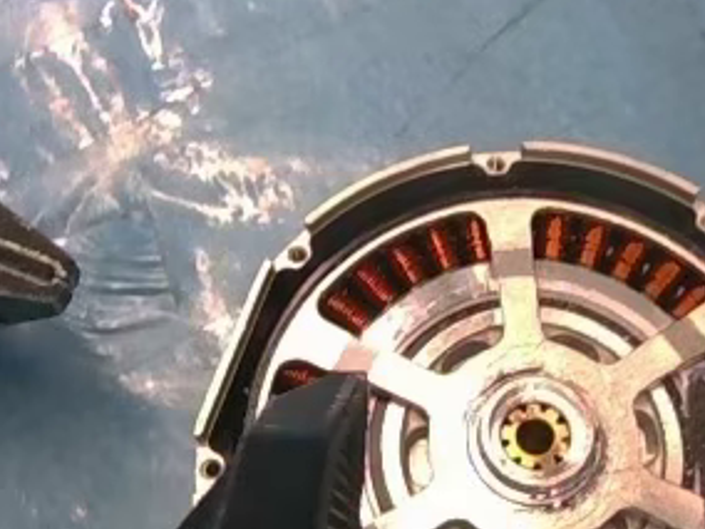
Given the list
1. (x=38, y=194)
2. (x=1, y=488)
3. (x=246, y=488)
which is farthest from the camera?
(x=38, y=194)

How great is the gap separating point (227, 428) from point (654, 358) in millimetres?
64

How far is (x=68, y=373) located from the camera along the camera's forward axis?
180mm

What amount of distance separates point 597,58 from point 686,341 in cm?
8.0

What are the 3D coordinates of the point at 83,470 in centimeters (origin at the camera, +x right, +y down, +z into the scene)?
(-4.6, 3.6, 17.2)

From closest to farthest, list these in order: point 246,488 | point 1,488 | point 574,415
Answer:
point 246,488, point 574,415, point 1,488

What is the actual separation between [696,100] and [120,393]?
127mm

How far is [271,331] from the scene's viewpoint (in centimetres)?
14.9

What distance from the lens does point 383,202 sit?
0.504 feet

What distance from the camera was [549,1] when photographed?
210mm

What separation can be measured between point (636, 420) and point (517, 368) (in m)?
0.019

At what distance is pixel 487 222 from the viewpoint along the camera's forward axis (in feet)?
0.502

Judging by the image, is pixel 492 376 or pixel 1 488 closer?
pixel 492 376

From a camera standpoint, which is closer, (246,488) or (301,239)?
(246,488)

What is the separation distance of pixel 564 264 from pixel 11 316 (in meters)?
0.087

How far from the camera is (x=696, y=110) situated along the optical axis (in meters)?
0.197

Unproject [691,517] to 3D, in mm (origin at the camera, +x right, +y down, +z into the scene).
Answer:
(48, 36, 135)

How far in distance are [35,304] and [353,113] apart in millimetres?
78

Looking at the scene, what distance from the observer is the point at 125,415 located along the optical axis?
0.577ft

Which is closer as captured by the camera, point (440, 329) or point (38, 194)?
point (440, 329)

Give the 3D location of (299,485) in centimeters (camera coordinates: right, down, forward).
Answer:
(-0.4, 1.7, 7.7)

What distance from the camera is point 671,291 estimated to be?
15.0 centimetres

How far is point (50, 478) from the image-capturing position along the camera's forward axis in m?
0.172
